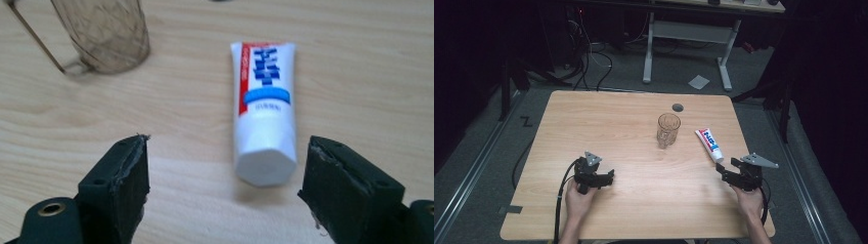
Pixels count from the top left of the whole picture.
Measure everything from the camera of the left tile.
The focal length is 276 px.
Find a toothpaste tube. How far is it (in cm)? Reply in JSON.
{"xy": [262, 108], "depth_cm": 16.9}
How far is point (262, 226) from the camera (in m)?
0.163
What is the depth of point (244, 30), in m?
0.299
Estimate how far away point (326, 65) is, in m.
0.250
